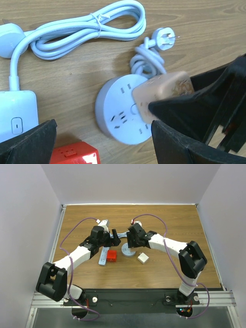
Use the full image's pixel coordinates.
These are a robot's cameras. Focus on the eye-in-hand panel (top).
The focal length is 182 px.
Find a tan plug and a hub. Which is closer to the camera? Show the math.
Tan plug: pixel (160, 92), depth ≈ 20.6 cm
Hub: pixel (121, 115), depth ≈ 24.7 cm
Comparison: 20.6 < 24.7
Closer: tan plug
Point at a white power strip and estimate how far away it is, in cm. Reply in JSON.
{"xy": [14, 115], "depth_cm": 19.3}
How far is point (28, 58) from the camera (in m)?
0.226
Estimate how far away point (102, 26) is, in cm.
24.2
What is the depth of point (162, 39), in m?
0.289
